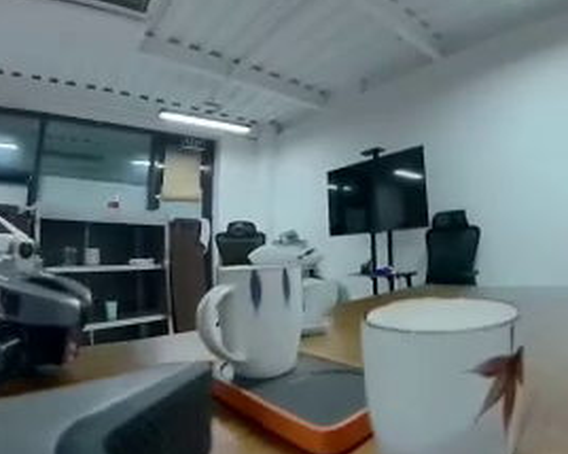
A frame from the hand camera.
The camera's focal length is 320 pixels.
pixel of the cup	x=441, y=404
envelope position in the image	no envelope in view
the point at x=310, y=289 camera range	3.58 m
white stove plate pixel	not in view
